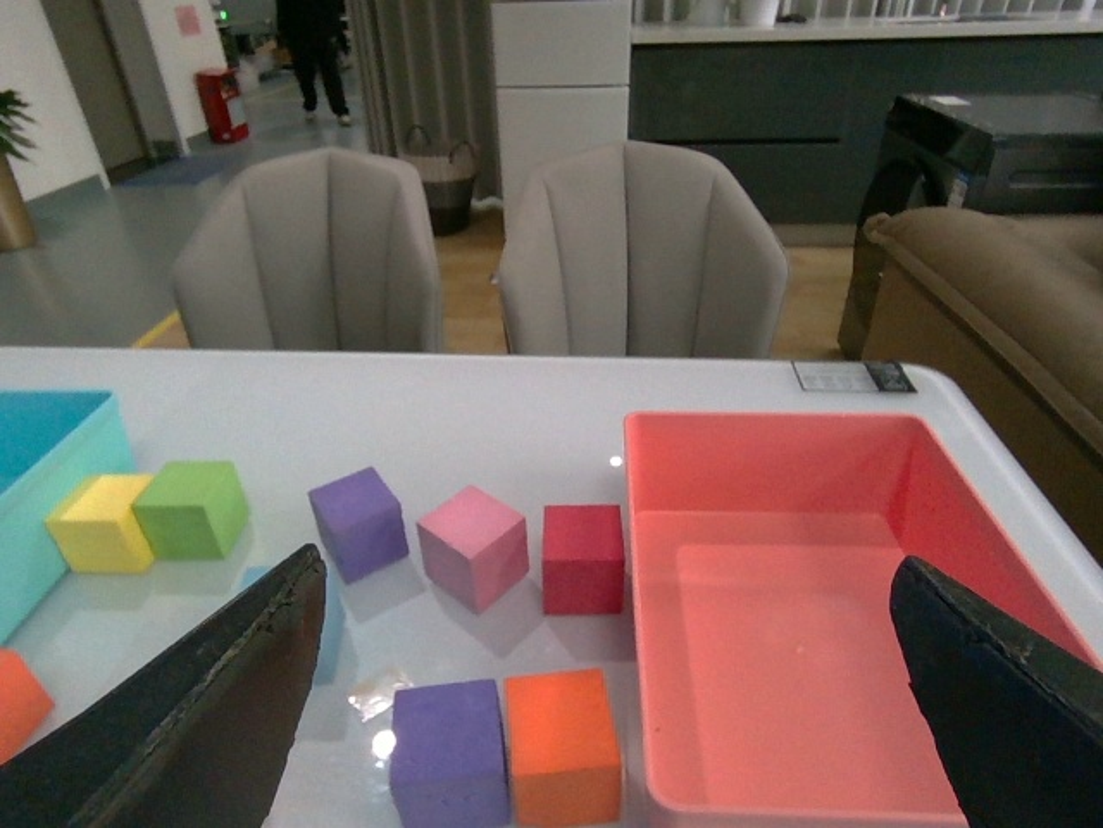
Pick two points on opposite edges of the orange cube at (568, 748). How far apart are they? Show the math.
Real size ≈ 6.0 cm
Edge pixels: (508, 754), (618, 744)
Size in pixels = √((618 − 508)² + (754 − 744)²) = 110 px
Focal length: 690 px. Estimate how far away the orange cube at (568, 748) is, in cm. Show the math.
Distance from the camera = focal length × real size ÷ size in pixels = 690 × 6.0 ÷ 110 = 37.6 cm
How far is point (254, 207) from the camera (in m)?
1.151
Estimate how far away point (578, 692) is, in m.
0.401
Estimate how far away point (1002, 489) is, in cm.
66.3
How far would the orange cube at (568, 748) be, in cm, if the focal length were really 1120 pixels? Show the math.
Distance from the camera = focal length × real size ÷ size in pixels = 1120 × 6.0 ÷ 110 = 61.1 cm
